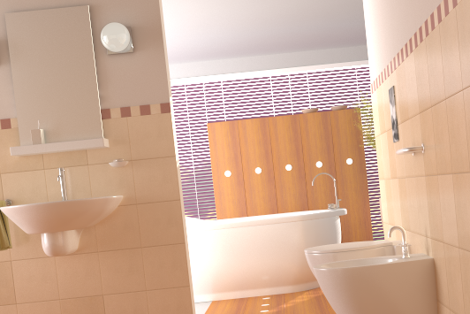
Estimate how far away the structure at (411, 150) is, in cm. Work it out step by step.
Edge pixels: (395, 153), (424, 148)
True span: about 12.9 cm
Span in pixels = sqrt((424 - 395)^2 + (153 - 148)^2) = 29 px
Focal length: about 780 px
Depth = focal length * true span / span in pixels = 780 * 12.9 / 29 = 347.0 cm
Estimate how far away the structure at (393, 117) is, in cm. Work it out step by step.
Edge pixels: (391, 86), (396, 141)
True span: about 28.5 cm
Span in pixels = sqrt((396 - 391)^2 + (141 - 86)^2) = 55 px
Depth = focal length * true span / span in pixels = 780 * 28.5 / 55 = 404.2 cm
